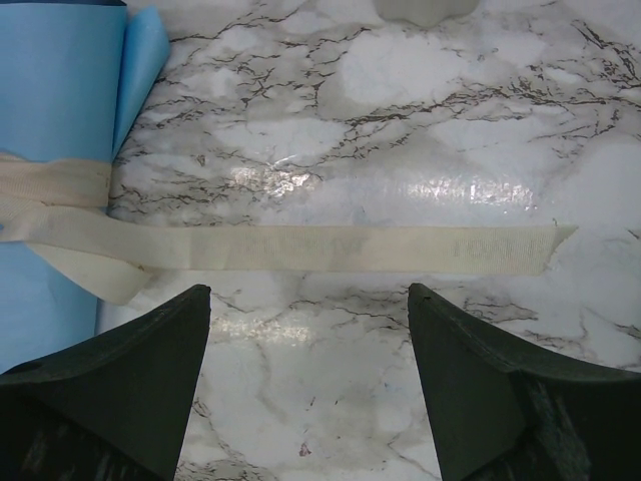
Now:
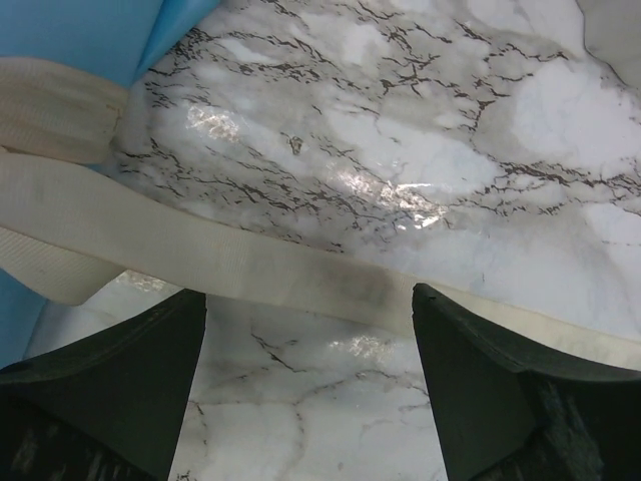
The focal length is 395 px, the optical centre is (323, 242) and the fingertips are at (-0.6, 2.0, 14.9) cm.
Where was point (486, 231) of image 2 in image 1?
[352, 174]
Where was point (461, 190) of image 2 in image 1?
[321, 151]
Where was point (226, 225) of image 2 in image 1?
[173, 225]
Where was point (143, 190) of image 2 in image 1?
[125, 216]
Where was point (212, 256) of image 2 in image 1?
[167, 247]
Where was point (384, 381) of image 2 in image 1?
[312, 307]
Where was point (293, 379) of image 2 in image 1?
[247, 318]
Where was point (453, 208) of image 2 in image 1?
[320, 166]
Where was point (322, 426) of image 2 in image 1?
[277, 351]
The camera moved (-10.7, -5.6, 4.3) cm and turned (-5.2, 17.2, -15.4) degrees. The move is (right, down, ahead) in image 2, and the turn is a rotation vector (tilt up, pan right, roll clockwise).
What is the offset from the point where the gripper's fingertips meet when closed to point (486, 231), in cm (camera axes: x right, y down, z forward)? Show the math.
Match in image 1: (352, 174)
Lens distortion: small
With the camera's turn undone = (352, 174) rotated by (5.2, -17.2, 15.4) degrees = (256, 129)
Disparity in x = 256 - 486 = -230 px
Pixels from centre = 256 - 323 = -67 px
Depth = (focal length * move right - pixels from centre * move ahead) / disparity = (395 * (-10.7) - (-67) * 4.3) / (-230) = (-4226.5 - (-288.1)) / (-230) = -3938.4 / (-230) = 17.1 cm
Right of the camera = (x - centre x) * depth / focal length = (486 - 323) * 17.1 / 395 = 7.1 cm
Down from the camera = (y - centre y) * depth / focal length = (231 - 242) * 17.1 / 395 = -0.5 cm
From the fingertips = (right, down, depth) - fingertips = (7.1, -0.5, 17.1) - (-0.6, 2.0, 14.9) = (7.7, -2.5, 2.2) cm
Would closing now pinch that exact spot? no
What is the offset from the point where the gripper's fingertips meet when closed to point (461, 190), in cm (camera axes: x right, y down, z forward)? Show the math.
Match in image 1: (321, 151)
Lens distortion: small
With the camera's turn undone = (321, 151) rotated by (5.2, -17.2, 15.4) degrees = (230, 95)
Disparity in x = 230 - 461 = -231 px
Pixels from centre = 230 - 323 = -93 px
Depth = (focal length * move right - pixels from centre * move ahead) / disparity = (395 * (-10.7) - (-93) * 4.3) / (-231) = (-4226.5 - (-399.9)) / (-231) = -3826.6 / (-231) = 16.6 cm
Right of the camera = (x - centre x) * depth / focal length = (461 - 323) * 16.6 / 395 = 5.8 cm
Down from the camera = (y - centre y) * depth / focal length = (190 - 242) * 16.6 / 395 = -2.2 cm
From the fingertips = (right, down, depth) - fingertips = (5.8, -2.2, 16.6) - (-0.6, 2.0, 14.9) = (6.4, -4.2, 1.7) cm
Would closing now pinch that exact spot? no
